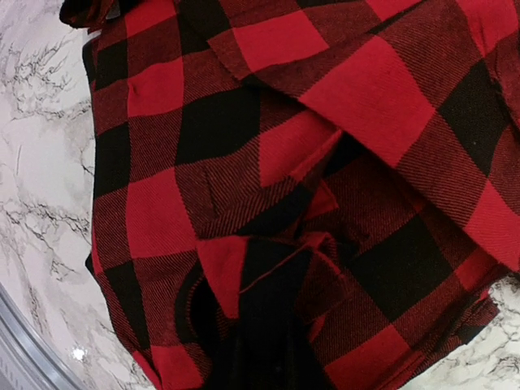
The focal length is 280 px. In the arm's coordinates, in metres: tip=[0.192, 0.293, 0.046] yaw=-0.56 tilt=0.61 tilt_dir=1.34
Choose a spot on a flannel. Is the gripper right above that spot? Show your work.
Flannel: at (236, 103)
Spot straight below the gripper: (256, 334)
Gap right in the picture ≈ -0.012 m
Gap up in the picture ≈ 0.096 m
Picture right, in the arm's axes = (cos(yaw), sin(yaw)) = (cos(-0.56), sin(-0.56)) = (0.847, -0.531)
Picture up, in the arm's axes = (-sin(yaw), cos(yaw)) = (0.531, 0.847)
Move = gap right · picture right + gap up · picture up = -0.012 · (0.847, -0.531) + 0.096 · (0.531, 0.847) = (0.041, 0.088) m
New position = tip + move = (0.192, 0.293) + (0.041, 0.088) = (0.233, 0.381) m
Distance to move = √(0.041² + 0.088²) = 0.097 m
Lined up (within 0.02 m)? 0.097 ≥ 0.02, so no
